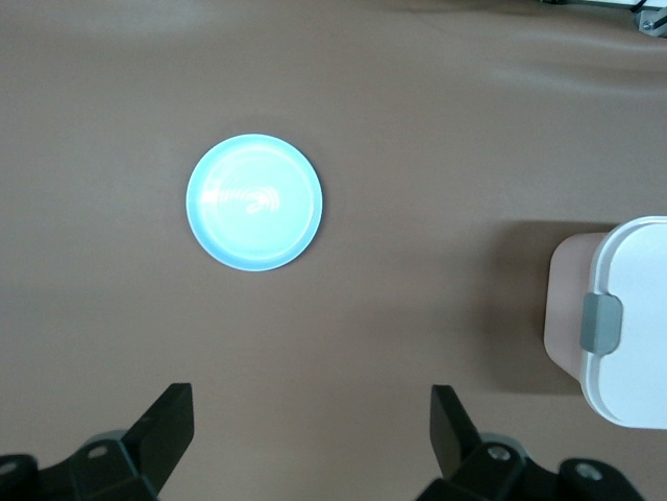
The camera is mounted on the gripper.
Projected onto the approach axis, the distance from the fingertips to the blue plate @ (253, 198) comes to 41 cm.
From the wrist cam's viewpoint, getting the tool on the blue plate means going up.
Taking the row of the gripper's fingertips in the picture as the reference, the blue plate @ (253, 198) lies above it.
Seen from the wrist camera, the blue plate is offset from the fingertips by 11 cm to the left.
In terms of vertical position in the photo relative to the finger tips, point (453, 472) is further down.
